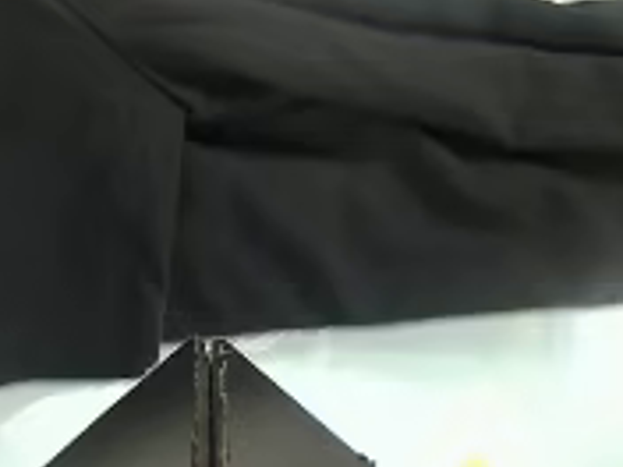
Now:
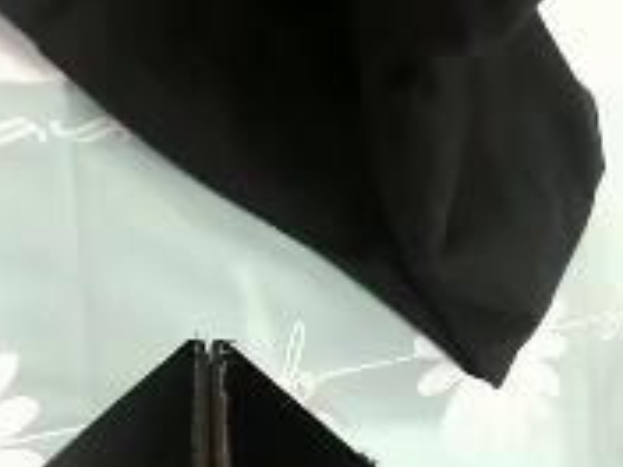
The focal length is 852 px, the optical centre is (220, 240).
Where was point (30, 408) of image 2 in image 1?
out of view
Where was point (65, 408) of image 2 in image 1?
out of view
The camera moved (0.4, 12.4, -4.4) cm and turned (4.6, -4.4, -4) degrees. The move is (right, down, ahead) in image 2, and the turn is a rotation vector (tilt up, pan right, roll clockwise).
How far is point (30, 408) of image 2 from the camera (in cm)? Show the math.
Same point in image 1: out of view, so can't triangulate
Estimated depth ≈ 31.5 cm
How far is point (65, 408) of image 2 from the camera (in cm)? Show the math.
Same point in image 1: out of view, so can't triangulate
Estimated depth ≈ 32.2 cm
